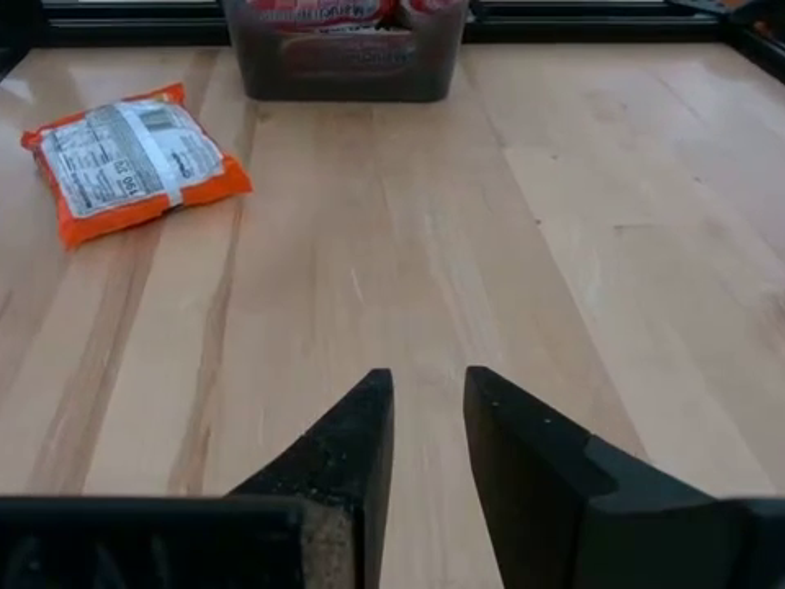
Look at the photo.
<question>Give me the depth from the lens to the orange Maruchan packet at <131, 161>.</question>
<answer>31.4 cm.</answer>
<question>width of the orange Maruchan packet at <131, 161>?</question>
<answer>9.6 cm.</answer>
